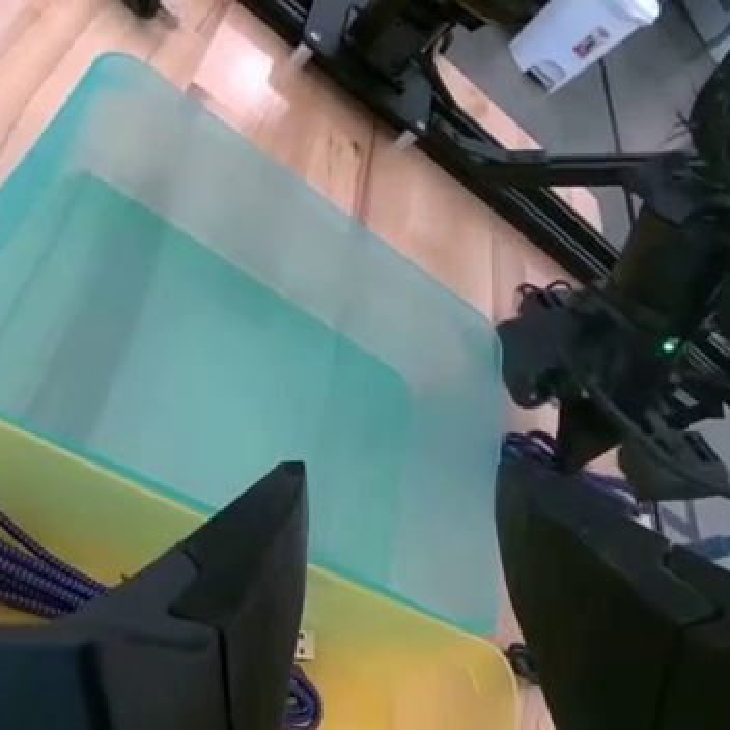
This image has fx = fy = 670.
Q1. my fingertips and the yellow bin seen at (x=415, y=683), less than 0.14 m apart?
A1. no

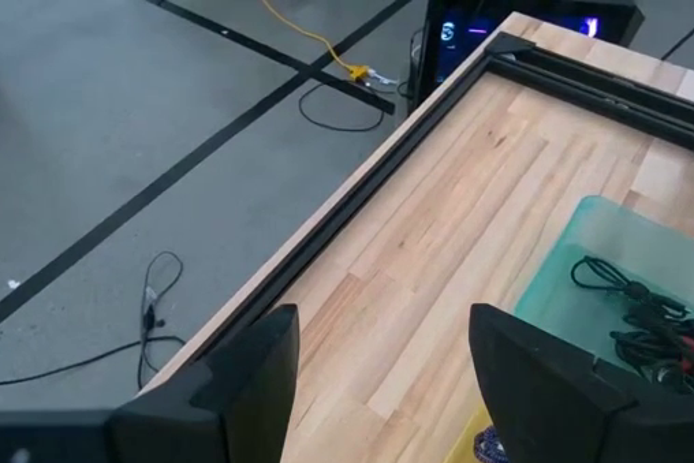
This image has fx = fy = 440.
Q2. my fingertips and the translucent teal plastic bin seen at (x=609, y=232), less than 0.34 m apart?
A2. no

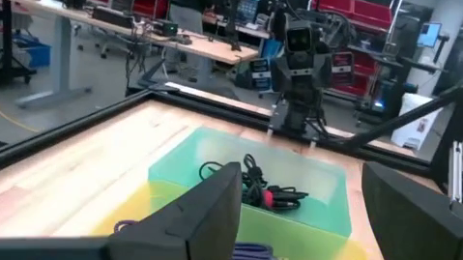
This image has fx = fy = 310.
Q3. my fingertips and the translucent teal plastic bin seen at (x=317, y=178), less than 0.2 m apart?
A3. no

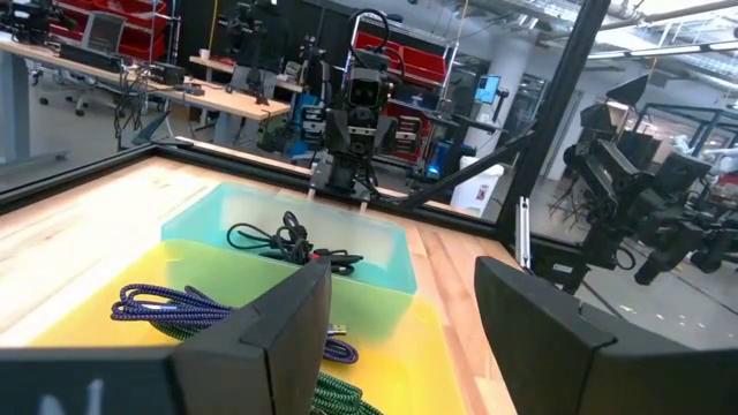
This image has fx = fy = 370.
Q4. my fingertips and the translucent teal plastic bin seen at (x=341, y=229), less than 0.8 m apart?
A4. yes

